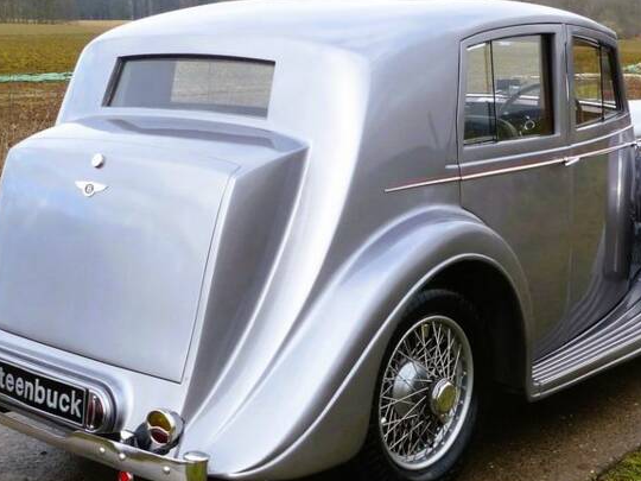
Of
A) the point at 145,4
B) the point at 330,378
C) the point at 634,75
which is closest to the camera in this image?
the point at 330,378

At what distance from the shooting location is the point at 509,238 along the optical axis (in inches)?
144

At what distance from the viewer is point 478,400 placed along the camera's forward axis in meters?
3.61

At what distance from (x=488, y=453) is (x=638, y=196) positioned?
5.18 feet

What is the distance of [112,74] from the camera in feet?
12.5

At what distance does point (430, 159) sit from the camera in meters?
3.32

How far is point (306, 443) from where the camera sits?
2796 mm

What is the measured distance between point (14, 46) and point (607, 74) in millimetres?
46871

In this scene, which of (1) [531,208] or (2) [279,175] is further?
(1) [531,208]

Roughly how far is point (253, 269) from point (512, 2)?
1.85m

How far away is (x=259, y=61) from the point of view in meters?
3.38

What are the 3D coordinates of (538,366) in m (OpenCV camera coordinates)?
(0.91, 0.52, 3.86)

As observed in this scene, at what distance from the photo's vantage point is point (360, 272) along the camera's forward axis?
302cm

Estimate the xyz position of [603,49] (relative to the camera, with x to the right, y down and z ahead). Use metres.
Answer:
(1.34, -0.90, 4.41)

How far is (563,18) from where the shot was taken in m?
4.08

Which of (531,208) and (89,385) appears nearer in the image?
(89,385)

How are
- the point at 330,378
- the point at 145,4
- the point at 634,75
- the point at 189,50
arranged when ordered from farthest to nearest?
the point at 145,4, the point at 634,75, the point at 189,50, the point at 330,378

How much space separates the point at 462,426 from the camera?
139 inches

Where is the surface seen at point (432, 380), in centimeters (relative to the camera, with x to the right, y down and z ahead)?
(40, 51, 336)

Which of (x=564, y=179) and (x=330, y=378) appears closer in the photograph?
(x=330, y=378)

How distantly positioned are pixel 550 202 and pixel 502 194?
360 millimetres

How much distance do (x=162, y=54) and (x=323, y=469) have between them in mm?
1750

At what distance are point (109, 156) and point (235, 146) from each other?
427 mm
